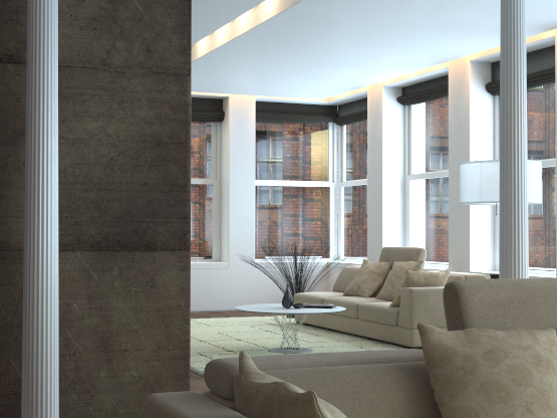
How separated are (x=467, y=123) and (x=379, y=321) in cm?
263

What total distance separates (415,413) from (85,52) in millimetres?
2970

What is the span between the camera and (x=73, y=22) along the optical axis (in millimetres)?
4822

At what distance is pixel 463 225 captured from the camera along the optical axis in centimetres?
1008

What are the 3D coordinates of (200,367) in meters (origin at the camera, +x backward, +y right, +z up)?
(-7.11, -0.63, -1.27)

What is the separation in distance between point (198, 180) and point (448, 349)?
997cm

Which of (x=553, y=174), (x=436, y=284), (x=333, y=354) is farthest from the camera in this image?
(x=553, y=174)

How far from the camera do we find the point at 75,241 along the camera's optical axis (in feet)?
15.7

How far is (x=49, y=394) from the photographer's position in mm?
4425

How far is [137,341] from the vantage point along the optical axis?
194 inches

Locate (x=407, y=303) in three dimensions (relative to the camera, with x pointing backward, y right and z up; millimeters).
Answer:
(-8377, 1198, -883)

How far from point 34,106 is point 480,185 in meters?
4.51

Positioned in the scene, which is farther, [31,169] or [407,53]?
[407,53]

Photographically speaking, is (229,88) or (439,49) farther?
(229,88)

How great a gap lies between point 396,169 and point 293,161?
2.00 m

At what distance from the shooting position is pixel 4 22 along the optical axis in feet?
15.3

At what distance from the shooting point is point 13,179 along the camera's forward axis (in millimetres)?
4671

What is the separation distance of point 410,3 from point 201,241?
5978mm

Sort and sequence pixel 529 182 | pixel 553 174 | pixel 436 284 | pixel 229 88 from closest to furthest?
1. pixel 529 182
2. pixel 436 284
3. pixel 553 174
4. pixel 229 88

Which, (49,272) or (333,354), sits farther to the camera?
(49,272)

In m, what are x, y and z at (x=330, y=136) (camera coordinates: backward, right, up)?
(-13.50, 0.78, 1.10)

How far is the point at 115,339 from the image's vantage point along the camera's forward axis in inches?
192

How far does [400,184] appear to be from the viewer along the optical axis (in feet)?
38.6
